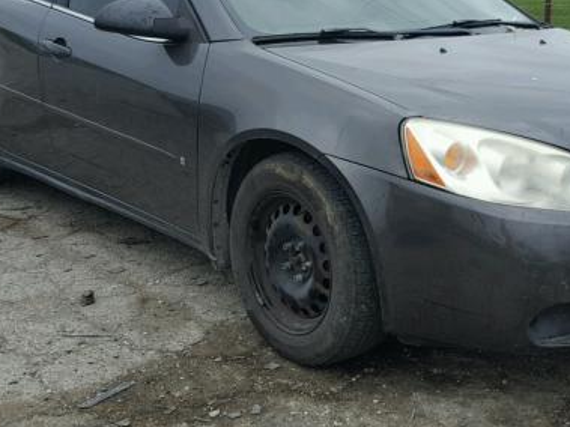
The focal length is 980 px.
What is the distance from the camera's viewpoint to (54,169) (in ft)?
14.4

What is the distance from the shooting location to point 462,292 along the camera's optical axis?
272 centimetres

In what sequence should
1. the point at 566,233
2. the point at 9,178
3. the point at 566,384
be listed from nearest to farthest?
the point at 566,233, the point at 566,384, the point at 9,178

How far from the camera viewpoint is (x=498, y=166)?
106 inches

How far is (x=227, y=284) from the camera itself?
4032 mm

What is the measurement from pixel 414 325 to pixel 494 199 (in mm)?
455

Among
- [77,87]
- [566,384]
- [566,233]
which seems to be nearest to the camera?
[566,233]

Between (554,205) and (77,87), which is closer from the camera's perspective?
(554,205)

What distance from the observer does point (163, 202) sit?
3.73 meters

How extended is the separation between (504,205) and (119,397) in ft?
4.31

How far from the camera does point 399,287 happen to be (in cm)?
282

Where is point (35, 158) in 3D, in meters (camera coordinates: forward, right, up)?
(4.53, -1.13, 0.25)

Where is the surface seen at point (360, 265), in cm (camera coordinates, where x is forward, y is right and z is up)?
(289, 22, -15)

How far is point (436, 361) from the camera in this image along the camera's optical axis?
3.26 m

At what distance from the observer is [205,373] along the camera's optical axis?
3.21m

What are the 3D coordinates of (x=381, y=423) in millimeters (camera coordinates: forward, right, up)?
(2867, 279, -606)

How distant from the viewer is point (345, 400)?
118 inches

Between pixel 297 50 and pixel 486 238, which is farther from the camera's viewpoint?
pixel 297 50

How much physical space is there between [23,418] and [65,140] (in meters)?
1.57

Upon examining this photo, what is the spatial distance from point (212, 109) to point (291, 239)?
548 millimetres

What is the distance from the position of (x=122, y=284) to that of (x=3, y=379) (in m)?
0.91

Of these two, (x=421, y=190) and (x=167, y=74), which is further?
(x=167, y=74)

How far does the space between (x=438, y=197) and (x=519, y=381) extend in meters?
0.78
